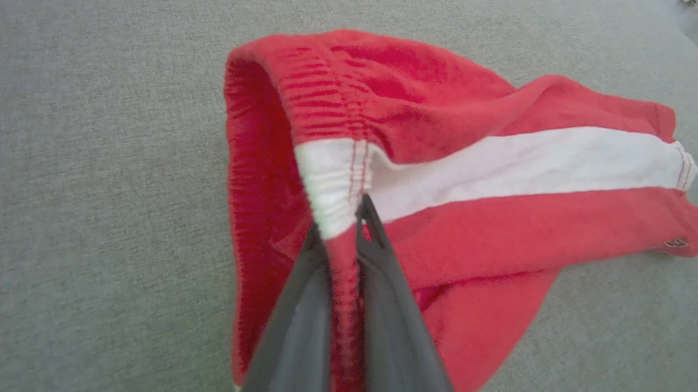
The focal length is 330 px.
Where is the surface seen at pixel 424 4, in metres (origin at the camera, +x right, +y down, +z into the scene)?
(0.063, -0.161, 0.267)

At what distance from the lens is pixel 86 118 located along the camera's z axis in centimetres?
15.4

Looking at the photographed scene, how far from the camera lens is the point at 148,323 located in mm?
128

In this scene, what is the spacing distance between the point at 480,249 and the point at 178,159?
158 mm

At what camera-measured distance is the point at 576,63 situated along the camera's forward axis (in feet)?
0.919

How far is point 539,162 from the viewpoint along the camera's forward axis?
0.651 ft

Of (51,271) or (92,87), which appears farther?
(92,87)

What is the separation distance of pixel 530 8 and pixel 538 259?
26.2cm

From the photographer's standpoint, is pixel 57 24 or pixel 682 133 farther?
pixel 682 133

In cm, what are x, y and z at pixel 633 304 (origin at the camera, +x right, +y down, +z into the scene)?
(17.2, 6.6, 20.2)

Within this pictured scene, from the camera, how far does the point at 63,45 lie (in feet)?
0.552

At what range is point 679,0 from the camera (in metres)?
1.427

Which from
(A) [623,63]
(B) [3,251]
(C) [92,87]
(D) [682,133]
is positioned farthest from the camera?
(A) [623,63]

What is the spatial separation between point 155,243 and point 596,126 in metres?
0.271

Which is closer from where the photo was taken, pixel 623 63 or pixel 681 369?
pixel 681 369

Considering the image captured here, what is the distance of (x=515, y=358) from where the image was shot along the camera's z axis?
0.552 ft

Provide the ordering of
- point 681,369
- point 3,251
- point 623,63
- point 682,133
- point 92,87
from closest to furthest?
point 3,251, point 92,87, point 681,369, point 682,133, point 623,63

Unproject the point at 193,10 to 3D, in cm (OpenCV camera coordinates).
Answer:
(-10.4, -12.4, 20.3)

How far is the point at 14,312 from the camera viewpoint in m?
0.117

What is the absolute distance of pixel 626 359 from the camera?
0.188m

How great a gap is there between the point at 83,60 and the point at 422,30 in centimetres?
22.7

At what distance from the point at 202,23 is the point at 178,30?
16 millimetres

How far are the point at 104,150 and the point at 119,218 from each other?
37 mm
